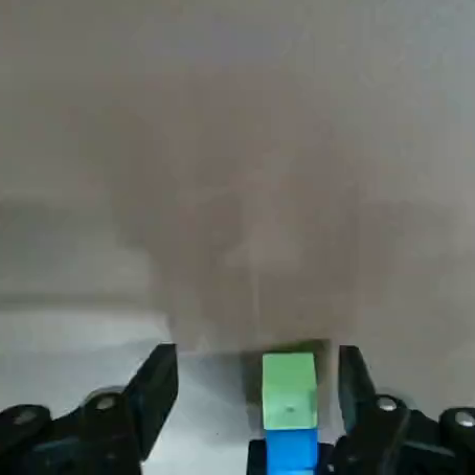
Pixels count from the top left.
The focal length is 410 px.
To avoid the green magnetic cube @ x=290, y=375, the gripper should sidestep left.
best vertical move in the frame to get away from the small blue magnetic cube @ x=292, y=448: up
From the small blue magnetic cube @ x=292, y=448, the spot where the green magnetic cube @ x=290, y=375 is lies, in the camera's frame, 0.001 m to the left, 0.023 m up and 0.005 m forward.
